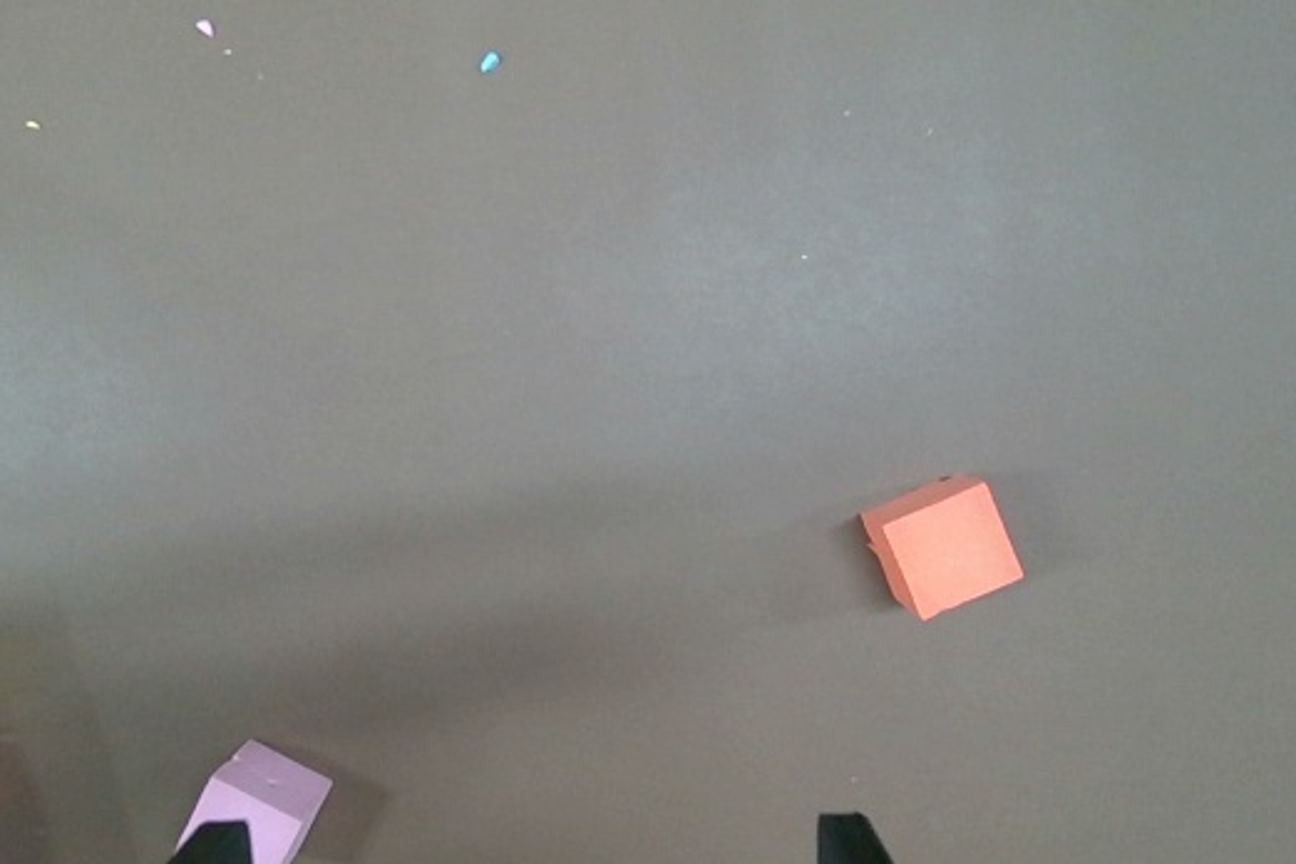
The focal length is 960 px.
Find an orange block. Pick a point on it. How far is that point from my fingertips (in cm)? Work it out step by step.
Where the fingertips would meet: at (538, 830), depth ≈ 16.4 cm
Orange block: at (947, 547), depth ≈ 53.0 cm
Forward = object depth - fingertip depth = 53.0 - 16.4 = 36.6 cm
Right of the fingertips ≈ 20.2 cm
Down from the fingertips ≈ -2.3 cm
Distance = sqrt(forward^2 + right^2 + down^2) = sqrt(36.6^2 + 20.2^2 + (-2.3)^2) = 41.9 cm
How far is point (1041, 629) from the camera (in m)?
0.591
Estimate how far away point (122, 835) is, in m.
0.643
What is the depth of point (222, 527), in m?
0.615
